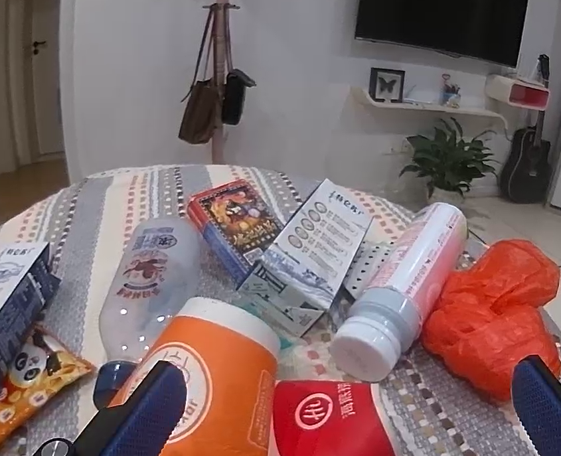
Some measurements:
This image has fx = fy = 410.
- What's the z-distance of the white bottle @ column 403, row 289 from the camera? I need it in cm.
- 23.8 cm
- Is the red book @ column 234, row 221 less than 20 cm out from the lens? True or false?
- false
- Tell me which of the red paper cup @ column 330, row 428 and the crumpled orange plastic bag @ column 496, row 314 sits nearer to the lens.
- the red paper cup
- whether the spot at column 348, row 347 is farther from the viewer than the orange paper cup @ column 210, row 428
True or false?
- true
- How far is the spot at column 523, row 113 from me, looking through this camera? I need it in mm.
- 2219 mm
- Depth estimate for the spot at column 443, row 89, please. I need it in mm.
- 2026 mm
